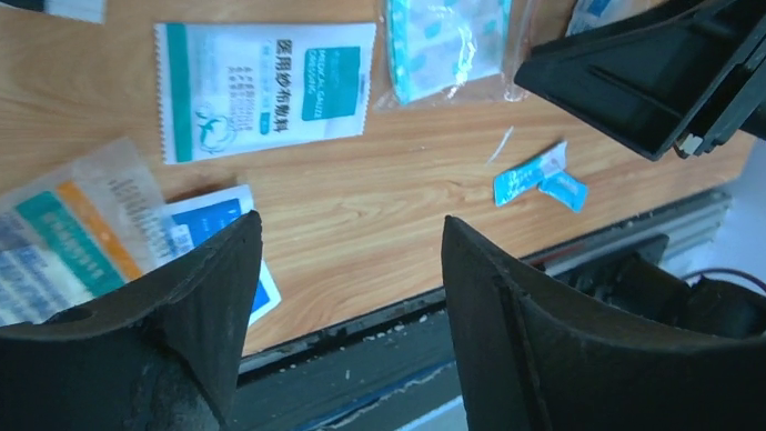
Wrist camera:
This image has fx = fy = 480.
### will need to grip the white packet @ x=264, y=83, how wide is it
around 2.3in

### What distance separates the white packet @ x=264, y=83 from the camera?
around 8.5in

